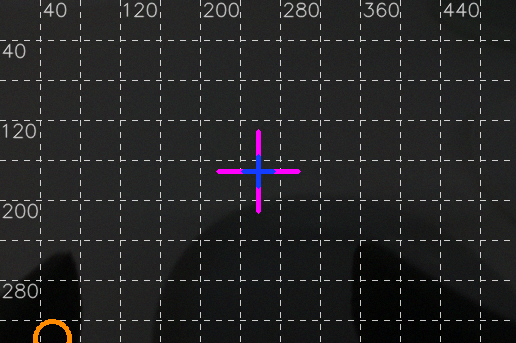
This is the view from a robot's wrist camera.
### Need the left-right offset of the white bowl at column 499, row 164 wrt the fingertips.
20.4 cm to the right.

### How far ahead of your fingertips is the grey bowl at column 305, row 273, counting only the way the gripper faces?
11.0 cm.

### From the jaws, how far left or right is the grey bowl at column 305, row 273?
5.1 cm to the right.

